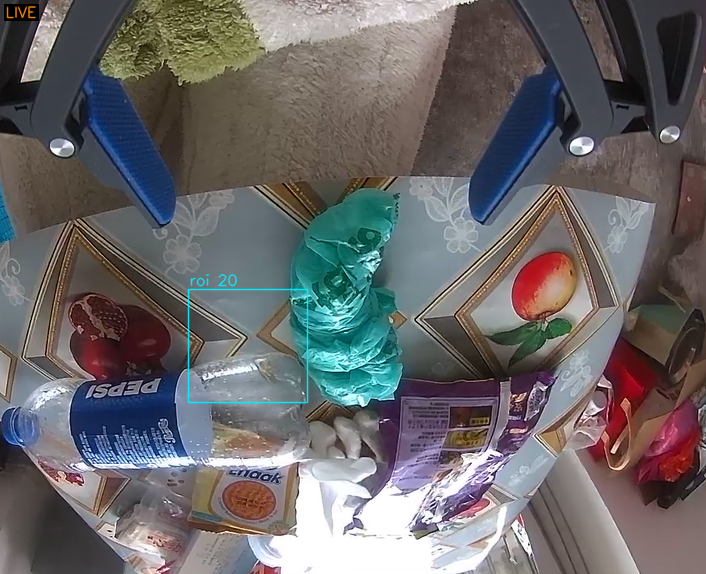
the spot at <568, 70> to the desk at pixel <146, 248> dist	205 millimetres
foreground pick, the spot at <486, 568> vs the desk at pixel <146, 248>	The desk at pixel <146, 248>
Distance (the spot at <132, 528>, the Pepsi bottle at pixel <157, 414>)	231 millimetres
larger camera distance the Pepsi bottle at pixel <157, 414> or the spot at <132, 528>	The spot at <132, 528>
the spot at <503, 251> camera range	222 millimetres
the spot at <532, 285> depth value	237 millimetres
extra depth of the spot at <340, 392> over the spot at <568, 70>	141 millimetres
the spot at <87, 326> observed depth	192 millimetres
